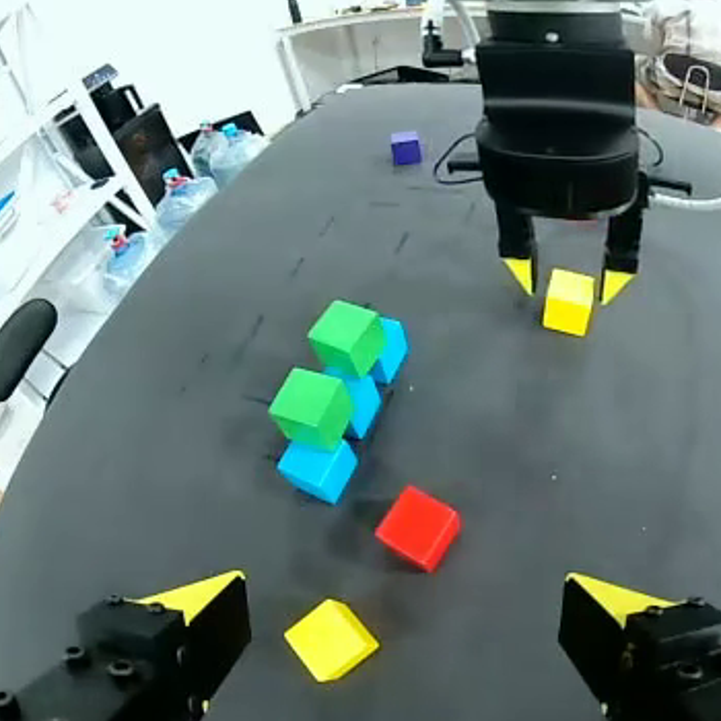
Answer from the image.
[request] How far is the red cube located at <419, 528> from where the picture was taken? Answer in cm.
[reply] About 20.4cm.
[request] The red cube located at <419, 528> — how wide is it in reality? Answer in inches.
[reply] About 1.4in.
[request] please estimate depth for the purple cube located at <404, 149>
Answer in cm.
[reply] About 40.7cm.
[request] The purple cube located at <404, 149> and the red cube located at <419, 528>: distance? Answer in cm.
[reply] About 40.3cm.
